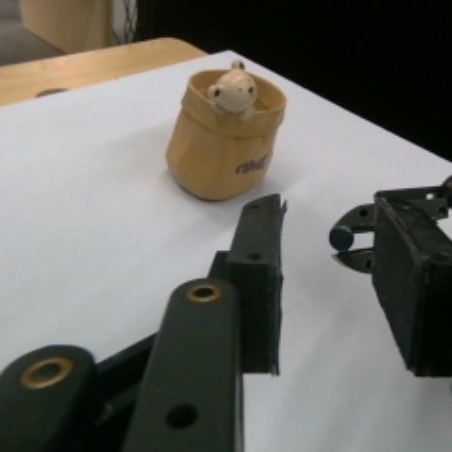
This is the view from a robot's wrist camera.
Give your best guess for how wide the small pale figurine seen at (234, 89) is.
3.0 cm
